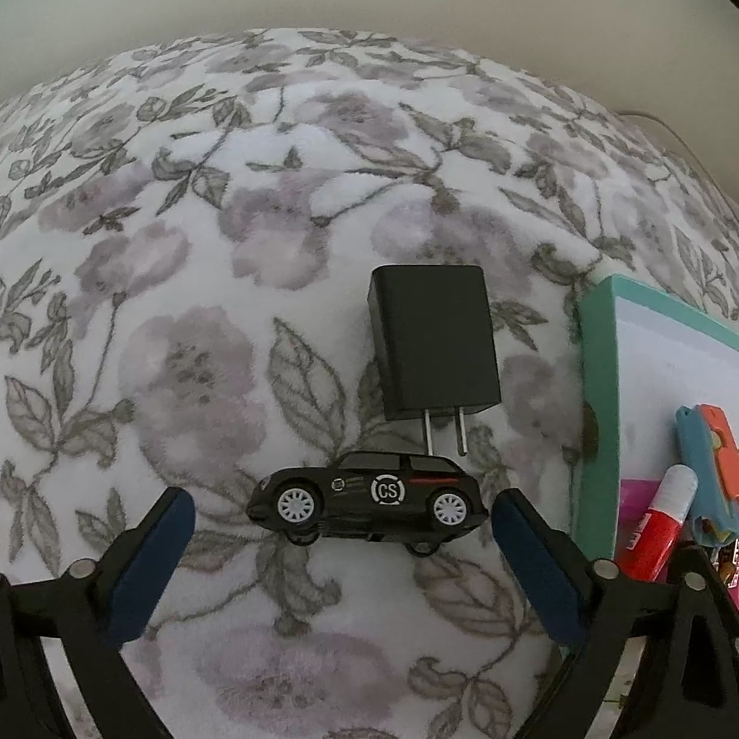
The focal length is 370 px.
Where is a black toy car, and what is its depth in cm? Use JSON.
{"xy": [420, 501], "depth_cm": 10.2}
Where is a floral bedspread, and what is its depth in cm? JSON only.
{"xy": [119, 301], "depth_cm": 15.1}
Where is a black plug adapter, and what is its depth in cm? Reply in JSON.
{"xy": [430, 315], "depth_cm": 12.0}
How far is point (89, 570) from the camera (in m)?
0.06
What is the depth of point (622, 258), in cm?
16.4
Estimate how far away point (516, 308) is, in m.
0.15
